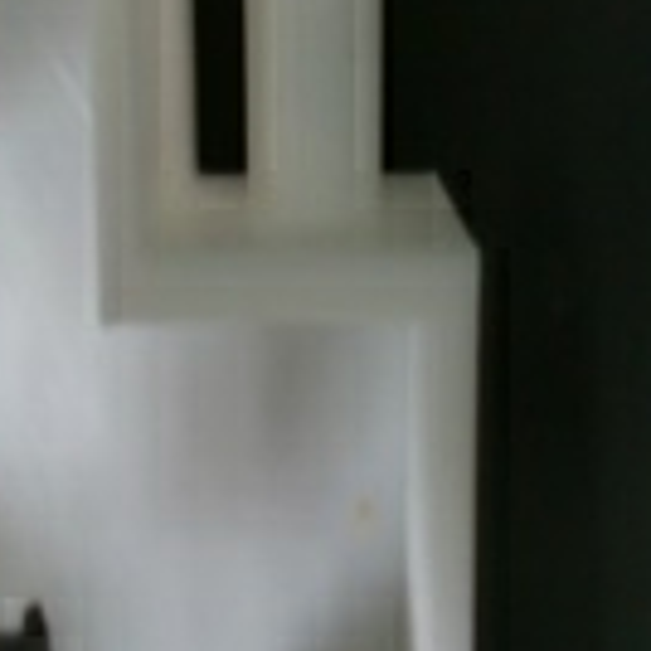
The distance from the camera to point [648, 318] comes out to 0.100 m.
The z-distance from the camera to point [619, 221] is 0.099 m.
Point [488, 201] lies at roughly 0.098 m from the camera.
Point [473, 89] is at a depth of 0.097 m.
The camera sees point [85, 323] at a depth of 0.100 m.
The segment joining point [614, 303] and point [473, 89] has a length of 0.024 m.
Looking through the camera, point [604, 36] is about 0.096 m away.
